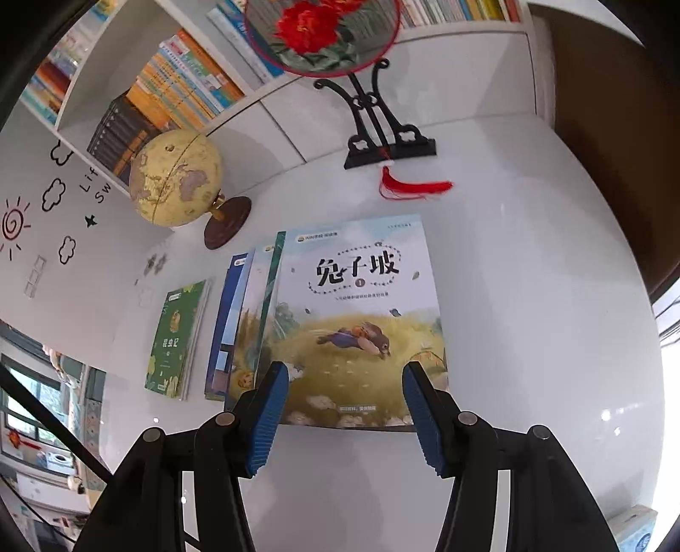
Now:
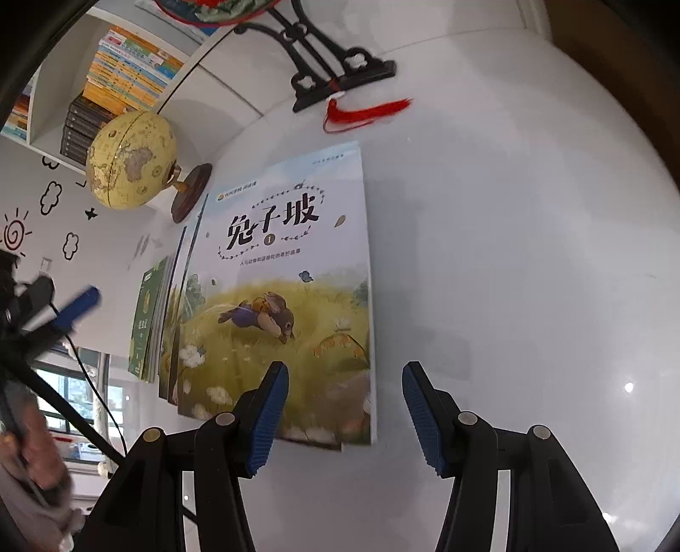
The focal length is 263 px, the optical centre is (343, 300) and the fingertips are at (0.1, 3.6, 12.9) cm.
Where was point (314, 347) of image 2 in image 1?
[406, 360]
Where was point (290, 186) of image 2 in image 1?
[371, 242]
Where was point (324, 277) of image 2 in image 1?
[410, 314]
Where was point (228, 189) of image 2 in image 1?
[308, 233]
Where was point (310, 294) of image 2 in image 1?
[400, 325]
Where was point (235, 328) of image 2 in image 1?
[335, 348]
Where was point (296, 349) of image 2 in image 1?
[393, 362]
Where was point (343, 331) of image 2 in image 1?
[427, 349]
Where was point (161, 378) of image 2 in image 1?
[227, 393]
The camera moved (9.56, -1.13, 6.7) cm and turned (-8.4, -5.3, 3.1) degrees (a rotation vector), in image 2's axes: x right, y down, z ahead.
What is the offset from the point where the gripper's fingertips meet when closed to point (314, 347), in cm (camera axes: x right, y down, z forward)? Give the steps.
In image 1: (406, 360)
Lens distortion: small
Corrected for the turn = (406, 360) rotated by (8.4, 5.3, -3.1) degrees = (433, 317)
Parallax in x = 433 - 314 = 119 px
Pixels from centre = 433 - 343 = 90 px
Depth = (focal length * move right - pixels from centre * move ahead) / parallax = (263 * 9.56 - 90 * 6.7) / 119 = (2514.28 - 603) / 119 = 1911.28 / 119 = 16.1 cm
Right of the camera = (x - centre x) * depth / focal length = (314 - 343) * 16.1 / 263 = -1.8 cm
Down from the camera = (y - centre y) * depth / focal length = (347 - 300) * 16.1 / 263 = 2.9 cm
Offset = (right, down, depth) - fingertips = (-1.8, 2.9, 16.1) - (0.1, 3.6, 12.9) = (-1.9, -0.7, 3.2) cm
Would closing now pinch that exact spot? no
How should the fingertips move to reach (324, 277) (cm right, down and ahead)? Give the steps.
In image 1: (410, 314)
Lens distortion: small
Corrected for the turn = (410, 314) rotated by (8.4, 5.3, -3.1) degrees = (437, 271)
Parallax in x = 437 - 324 = 113 px
Pixels from centre = 437 - 343 = 94 px
Depth = (focal length * move right - pixels from centre * move ahead) / parallax = (263 * 9.56 - 94 * 6.7) / 113 = (2514.28 - 629.8) / 113 = 1884.48 / 113 = 16.7 cm
Right of the camera = (x - centre x) * depth / focal length = (324 - 343) * 16.7 / 263 = -1.2 cm
Down from the camera = (y - centre y) * depth / focal length = (277 - 300) * 16.7 / 263 = -1.5 cm
Offset = (right, down, depth) - fingertips = (-1.2, -1.5, 16.7) - (0.1, 3.6, 12.9) = (-1.3, -5.1, 3.8) cm
Would closing now pinch that exact spot? no
